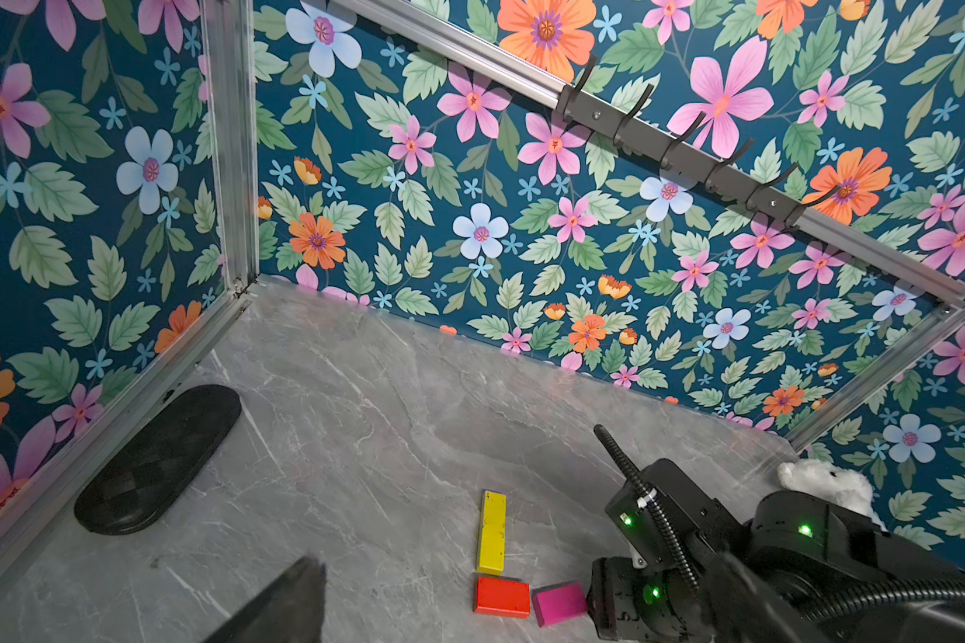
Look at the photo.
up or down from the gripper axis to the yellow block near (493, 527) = down
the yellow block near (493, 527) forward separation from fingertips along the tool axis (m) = 0.268
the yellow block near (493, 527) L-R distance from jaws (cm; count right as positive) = -3.6
